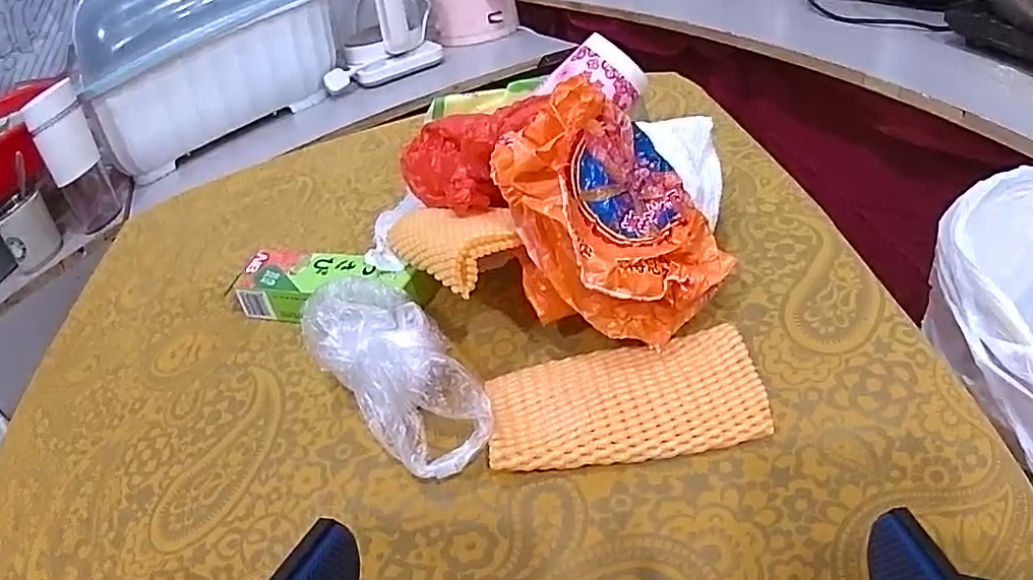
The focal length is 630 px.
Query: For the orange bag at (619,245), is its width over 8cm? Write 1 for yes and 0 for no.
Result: 1
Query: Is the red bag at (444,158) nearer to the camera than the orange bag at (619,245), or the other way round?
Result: the orange bag
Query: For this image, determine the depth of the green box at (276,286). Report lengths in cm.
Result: 37.6cm
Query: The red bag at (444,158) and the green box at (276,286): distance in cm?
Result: 14.3cm
